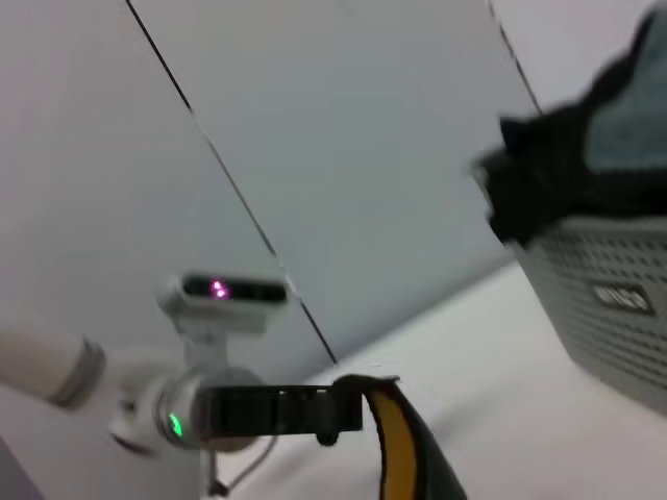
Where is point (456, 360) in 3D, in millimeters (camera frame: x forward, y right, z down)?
(639, 118, 111)

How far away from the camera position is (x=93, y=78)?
2.401 feet

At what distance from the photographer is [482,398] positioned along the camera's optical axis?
0.553 m

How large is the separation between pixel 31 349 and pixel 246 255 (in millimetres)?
364

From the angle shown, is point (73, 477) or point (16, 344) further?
point (73, 477)

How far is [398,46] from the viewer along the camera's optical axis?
807mm

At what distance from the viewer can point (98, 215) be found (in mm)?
754

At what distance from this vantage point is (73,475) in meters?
0.794

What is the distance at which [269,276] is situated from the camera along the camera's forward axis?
81.1 centimetres

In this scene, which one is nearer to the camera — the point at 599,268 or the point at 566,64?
the point at 599,268

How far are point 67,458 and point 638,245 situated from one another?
72.5 centimetres

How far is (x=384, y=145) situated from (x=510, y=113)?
0.177 meters

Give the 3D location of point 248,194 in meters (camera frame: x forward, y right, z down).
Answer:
(0.792, -0.116, -0.072)

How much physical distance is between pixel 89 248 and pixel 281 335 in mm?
260

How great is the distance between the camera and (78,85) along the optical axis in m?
0.730

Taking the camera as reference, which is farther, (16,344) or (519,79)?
(519,79)

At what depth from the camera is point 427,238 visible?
85.1cm

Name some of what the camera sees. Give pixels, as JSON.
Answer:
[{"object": "yellow towel", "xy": [394, 458]}]
